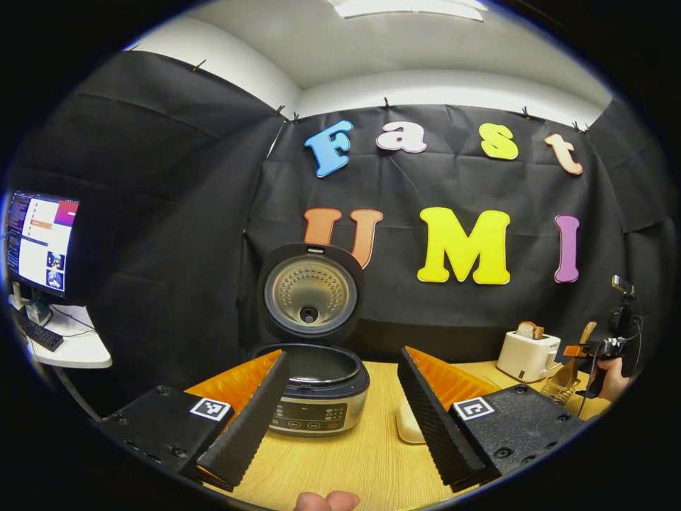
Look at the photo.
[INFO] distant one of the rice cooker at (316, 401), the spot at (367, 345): The spot at (367, 345)
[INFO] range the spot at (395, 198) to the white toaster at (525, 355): 757 millimetres
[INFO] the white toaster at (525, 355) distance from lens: 403 millimetres
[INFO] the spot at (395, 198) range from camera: 811 millimetres
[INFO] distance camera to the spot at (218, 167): 812 millimetres
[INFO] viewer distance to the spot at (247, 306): 876 millimetres
